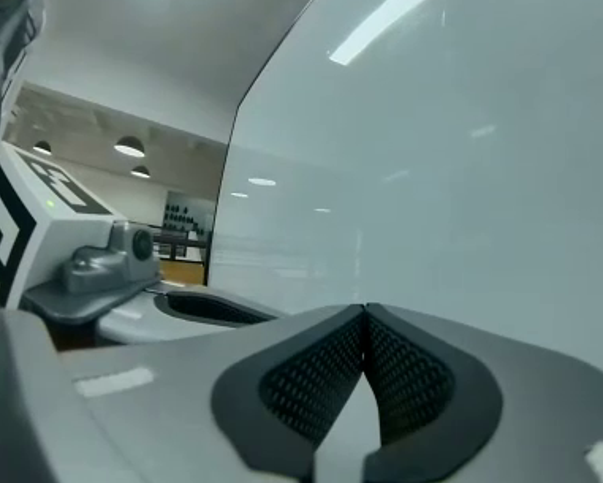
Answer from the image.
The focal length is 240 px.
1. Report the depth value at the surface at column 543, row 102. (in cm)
7.6cm
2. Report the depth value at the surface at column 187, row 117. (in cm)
245.3cm
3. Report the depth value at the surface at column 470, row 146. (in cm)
12.4cm
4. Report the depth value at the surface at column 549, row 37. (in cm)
5.9cm
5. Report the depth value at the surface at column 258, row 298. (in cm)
47.2cm
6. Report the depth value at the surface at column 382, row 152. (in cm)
20.3cm
